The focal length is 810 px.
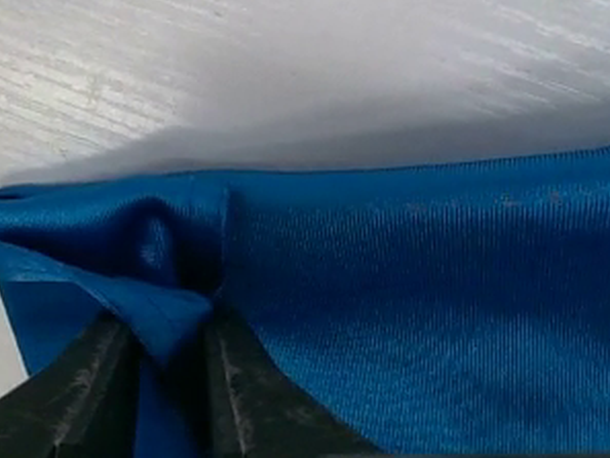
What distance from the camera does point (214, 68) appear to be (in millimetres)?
134

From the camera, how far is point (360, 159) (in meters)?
0.140

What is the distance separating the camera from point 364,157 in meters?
0.140

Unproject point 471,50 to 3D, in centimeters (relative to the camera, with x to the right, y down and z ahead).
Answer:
(2.6, -2.8, 13.1)

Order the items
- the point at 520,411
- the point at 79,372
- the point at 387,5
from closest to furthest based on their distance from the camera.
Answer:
the point at 79,372 → the point at 387,5 → the point at 520,411

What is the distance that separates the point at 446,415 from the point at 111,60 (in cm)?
8.9

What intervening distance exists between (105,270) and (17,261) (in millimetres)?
17

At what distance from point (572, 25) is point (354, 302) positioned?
0.188 feet

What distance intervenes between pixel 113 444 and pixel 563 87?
90mm

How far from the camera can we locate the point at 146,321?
0.445 ft

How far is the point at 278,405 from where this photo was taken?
96mm

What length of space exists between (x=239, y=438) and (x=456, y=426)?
0.078 metres

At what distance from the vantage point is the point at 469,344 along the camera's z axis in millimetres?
148

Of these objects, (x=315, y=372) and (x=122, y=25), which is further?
(x=315, y=372)

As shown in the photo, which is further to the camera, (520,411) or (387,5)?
(520,411)

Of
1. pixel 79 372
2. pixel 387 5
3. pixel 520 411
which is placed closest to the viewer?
pixel 79 372

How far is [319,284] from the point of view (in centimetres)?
14.5

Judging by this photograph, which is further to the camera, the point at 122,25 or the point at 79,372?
the point at 122,25

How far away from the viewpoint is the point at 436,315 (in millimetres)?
146

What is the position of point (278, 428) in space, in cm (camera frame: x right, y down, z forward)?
(-0.3, 2.2, 8.9)

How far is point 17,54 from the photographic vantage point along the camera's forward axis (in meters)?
0.135

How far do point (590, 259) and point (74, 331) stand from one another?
0.306ft

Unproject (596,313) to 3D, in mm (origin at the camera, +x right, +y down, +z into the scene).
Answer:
(49, 14, 144)
